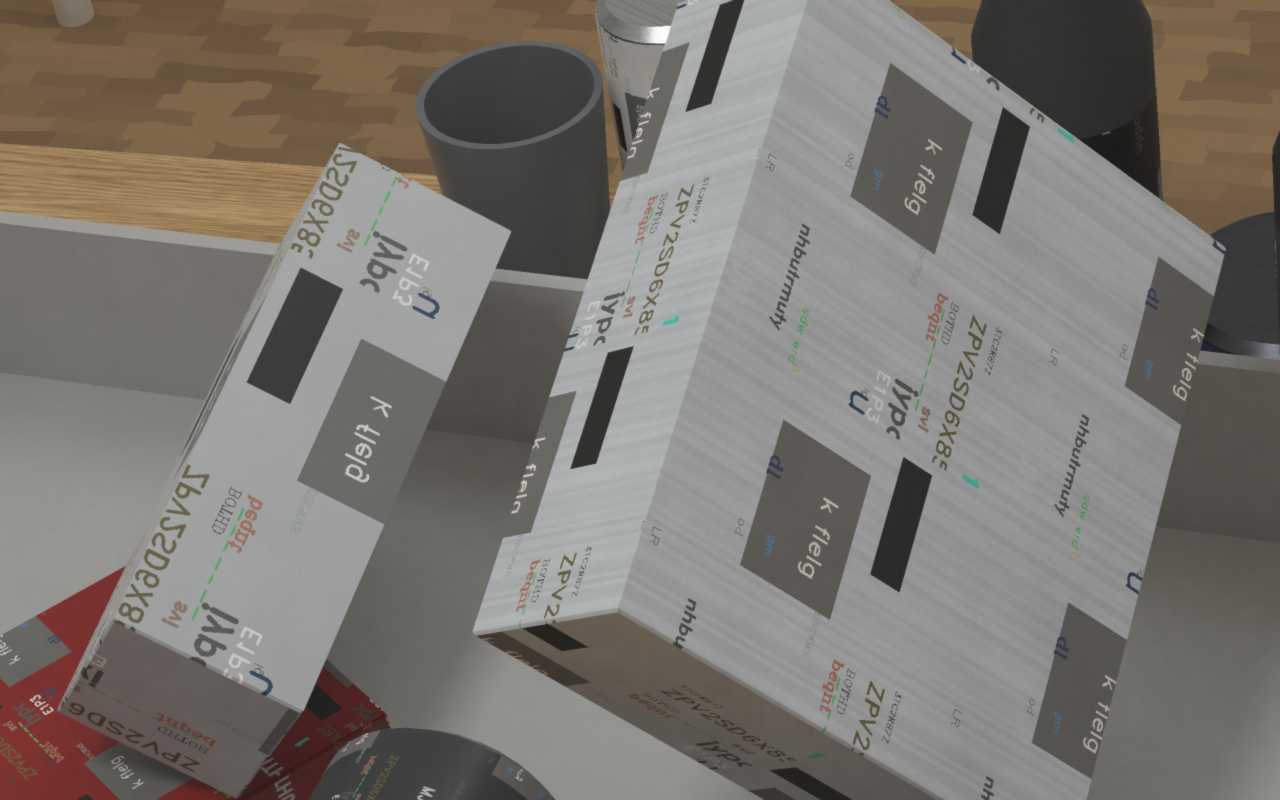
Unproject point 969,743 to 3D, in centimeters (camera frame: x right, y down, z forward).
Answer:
(9.0, 9.3, 104.2)

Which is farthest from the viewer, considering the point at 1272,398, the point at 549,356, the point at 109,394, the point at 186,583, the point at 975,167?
the point at 109,394

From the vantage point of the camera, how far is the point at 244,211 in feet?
4.92

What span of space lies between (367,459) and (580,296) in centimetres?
14.3

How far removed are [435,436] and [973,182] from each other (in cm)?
34.5

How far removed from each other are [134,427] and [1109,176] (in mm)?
436

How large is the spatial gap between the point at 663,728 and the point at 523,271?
1.124ft

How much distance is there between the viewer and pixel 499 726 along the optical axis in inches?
49.01

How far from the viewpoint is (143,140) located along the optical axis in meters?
2.76

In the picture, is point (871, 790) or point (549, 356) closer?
point (871, 790)

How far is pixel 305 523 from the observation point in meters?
1.17

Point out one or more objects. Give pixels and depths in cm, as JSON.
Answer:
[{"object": "box", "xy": [287, 476], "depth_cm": 117.5}]

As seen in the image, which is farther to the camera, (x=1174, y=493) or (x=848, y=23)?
(x=1174, y=493)

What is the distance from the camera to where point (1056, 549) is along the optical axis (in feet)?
3.52

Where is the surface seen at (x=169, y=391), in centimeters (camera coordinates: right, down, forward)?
(-17.3, -0.3, 140.7)

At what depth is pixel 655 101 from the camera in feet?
3.55

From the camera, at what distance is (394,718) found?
4.116 feet

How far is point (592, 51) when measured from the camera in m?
2.77
